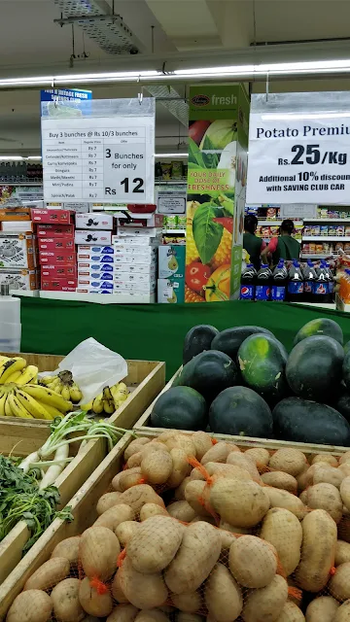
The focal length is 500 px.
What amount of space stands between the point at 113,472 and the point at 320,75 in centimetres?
364

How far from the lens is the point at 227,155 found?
13.8ft

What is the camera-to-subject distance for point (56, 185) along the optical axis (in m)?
3.73

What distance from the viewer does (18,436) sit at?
1738 mm

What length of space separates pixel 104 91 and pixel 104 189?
5667mm

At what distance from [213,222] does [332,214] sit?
233 inches

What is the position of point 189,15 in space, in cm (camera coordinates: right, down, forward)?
(14, -286, 480)

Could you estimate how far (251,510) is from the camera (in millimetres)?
941

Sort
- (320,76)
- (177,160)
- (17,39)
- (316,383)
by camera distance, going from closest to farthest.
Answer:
(316,383) → (320,76) → (17,39) → (177,160)

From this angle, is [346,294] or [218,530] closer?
[218,530]

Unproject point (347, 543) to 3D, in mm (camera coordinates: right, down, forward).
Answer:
(351, 474, 1012)

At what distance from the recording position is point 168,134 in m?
12.4

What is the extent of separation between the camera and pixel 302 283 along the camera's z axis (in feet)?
13.6

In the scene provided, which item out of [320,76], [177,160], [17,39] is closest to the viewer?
[320,76]

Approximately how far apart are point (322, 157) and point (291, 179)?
0.79 feet

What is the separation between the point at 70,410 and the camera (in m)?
2.10

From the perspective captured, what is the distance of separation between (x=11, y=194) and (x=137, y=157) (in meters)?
10.5

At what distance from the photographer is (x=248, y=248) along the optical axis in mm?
6062

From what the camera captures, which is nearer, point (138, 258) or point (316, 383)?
point (316, 383)

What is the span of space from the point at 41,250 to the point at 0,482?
436 centimetres

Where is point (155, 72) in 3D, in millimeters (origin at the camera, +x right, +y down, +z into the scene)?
(-159, -1908, 3973)

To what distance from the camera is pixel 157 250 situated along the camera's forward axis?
554 centimetres

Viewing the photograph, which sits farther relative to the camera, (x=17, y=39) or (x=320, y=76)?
(x=17, y=39)
